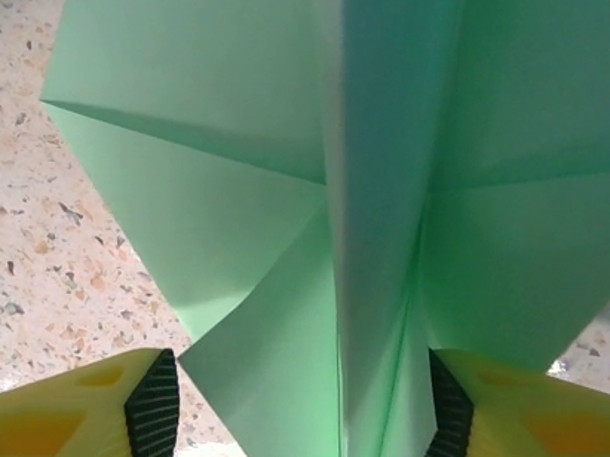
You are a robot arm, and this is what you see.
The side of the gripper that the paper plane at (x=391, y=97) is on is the right.
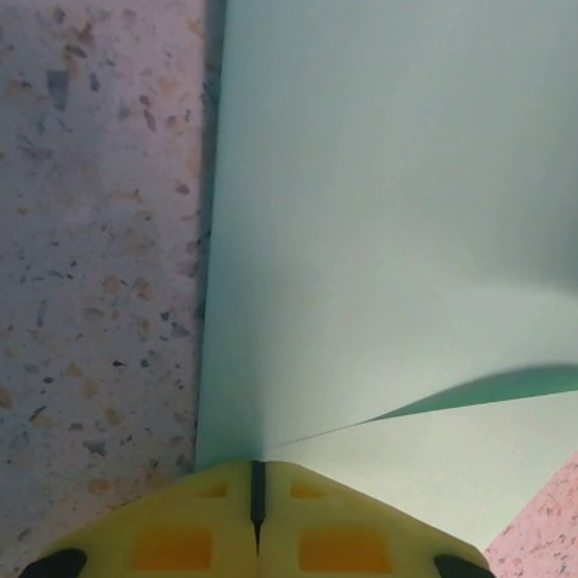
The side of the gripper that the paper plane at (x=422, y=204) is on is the right.
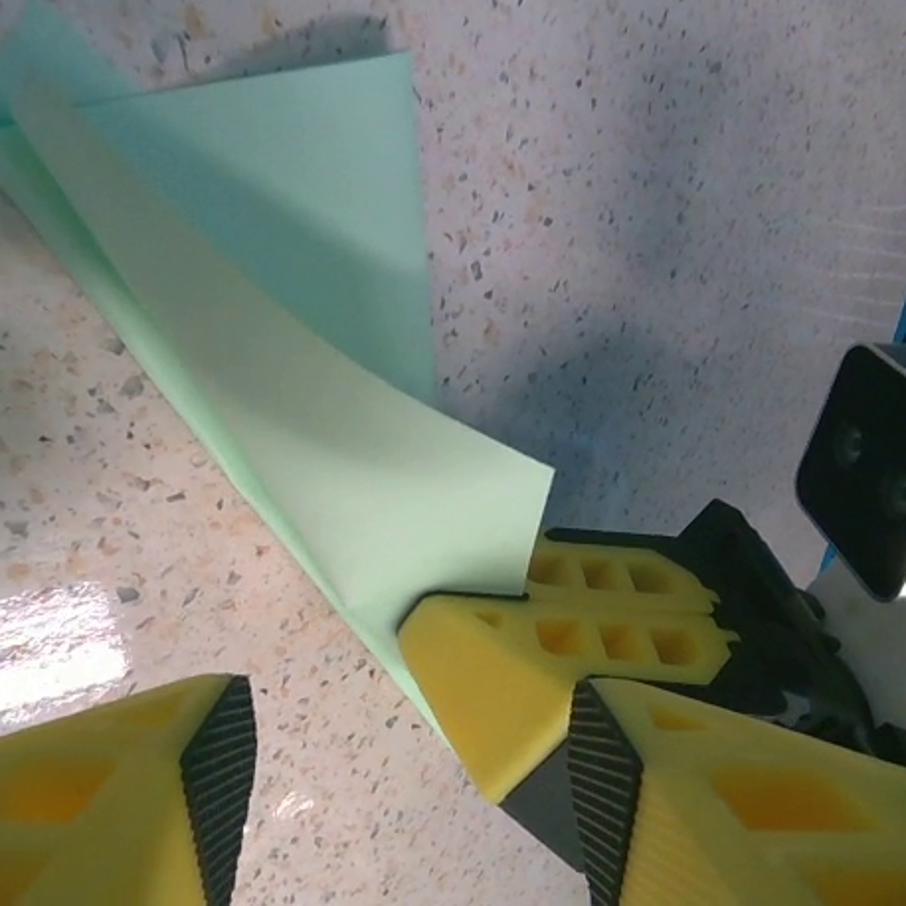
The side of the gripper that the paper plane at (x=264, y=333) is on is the left.
